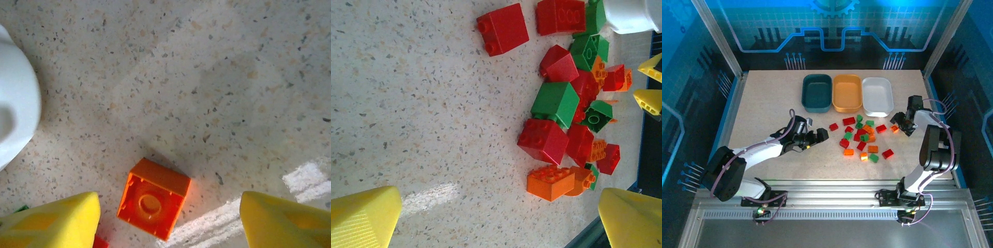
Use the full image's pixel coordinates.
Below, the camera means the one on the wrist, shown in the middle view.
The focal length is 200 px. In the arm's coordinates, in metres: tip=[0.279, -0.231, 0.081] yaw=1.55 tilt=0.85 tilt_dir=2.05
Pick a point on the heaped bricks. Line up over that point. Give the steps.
Heaped bricks: pixel (558, 103)
Spot straight below the gripper: (430, 164)
Error right in the image: about 0.116 m
Error up in the image: about 0.042 m
Image right, in the arm's axes = (cos(yaw), sin(yaw)) = (cos(1.55), sin(1.55)) = (0.021, 1.000)
Image up, in the arm's axes = (-sin(yaw), cos(yaw)) = (-1.000, 0.021)
Move = error right * image right + error up * image up = 0.116 * (0.021, 1.000) + 0.042 * (-1.000, 0.021) = (-0.040, 0.117) m
Target = tip + move = (0.279, -0.231) + (-0.040, 0.117) = (0.239, -0.114) m
Distance to move = sqrt((-0.040)^2 + 0.117^2) = 0.124 m
Lined up already (within 0.02 m)? 0.124 >= 0.02, so no
